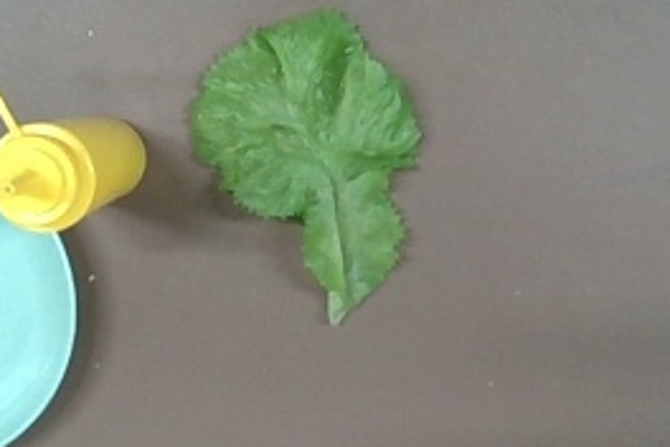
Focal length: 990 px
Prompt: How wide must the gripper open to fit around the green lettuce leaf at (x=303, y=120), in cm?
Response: approx. 14.2 centimeters

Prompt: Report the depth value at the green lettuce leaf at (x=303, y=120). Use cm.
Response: approx. 54.2 centimeters

